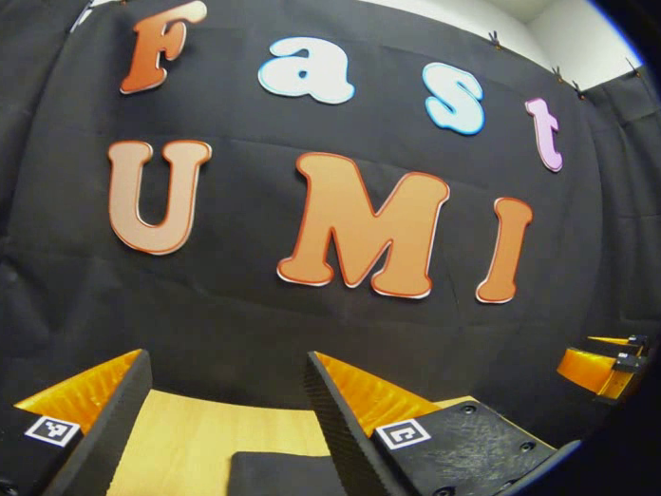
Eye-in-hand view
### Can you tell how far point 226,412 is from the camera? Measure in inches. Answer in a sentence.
Point 226,412 sits about 27.3 inches away.

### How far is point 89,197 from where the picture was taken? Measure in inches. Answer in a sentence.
Point 89,197 sits about 25.1 inches away.

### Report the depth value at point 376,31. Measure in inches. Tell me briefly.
Approximately 26.7 inches.

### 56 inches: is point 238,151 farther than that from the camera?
no

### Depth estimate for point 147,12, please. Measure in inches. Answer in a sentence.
It's 23.2 inches away.

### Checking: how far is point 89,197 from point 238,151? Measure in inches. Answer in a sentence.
The distance is about 18.3 inches.

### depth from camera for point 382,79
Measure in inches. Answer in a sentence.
The camera is 26.8 inches from point 382,79.

